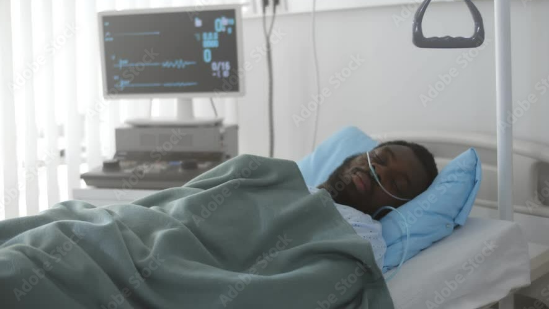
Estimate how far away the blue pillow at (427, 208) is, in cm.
176.7
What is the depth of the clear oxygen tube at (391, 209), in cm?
171.5
